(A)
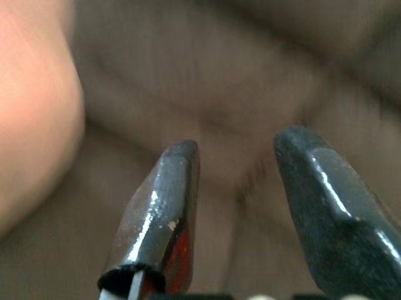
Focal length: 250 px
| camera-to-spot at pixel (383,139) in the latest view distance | 43.5 cm. |
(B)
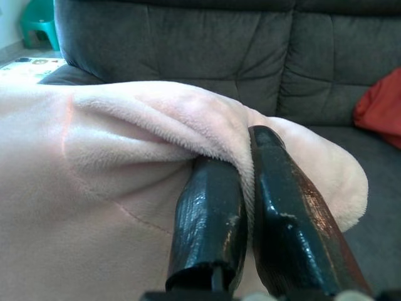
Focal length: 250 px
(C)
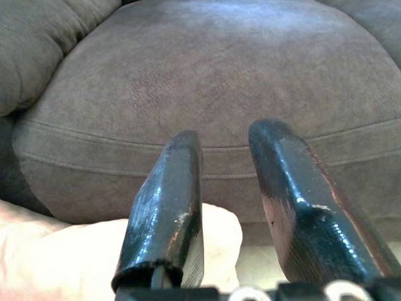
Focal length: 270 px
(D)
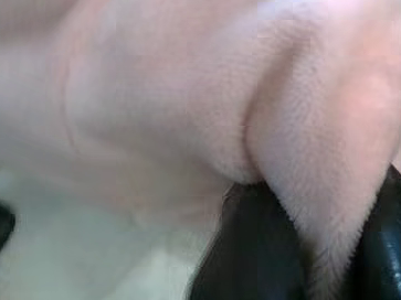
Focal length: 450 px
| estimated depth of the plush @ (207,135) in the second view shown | 6.9 cm. |
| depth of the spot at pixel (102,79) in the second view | 71.4 cm. |
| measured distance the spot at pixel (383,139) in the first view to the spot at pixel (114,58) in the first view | 48.4 cm. |
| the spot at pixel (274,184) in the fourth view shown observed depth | 6.4 cm. |
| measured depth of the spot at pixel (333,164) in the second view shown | 9.5 cm. |
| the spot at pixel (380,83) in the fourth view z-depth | 6.1 cm. |
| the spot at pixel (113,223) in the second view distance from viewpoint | 8.4 cm. |
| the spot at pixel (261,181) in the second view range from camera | 6.1 cm. |
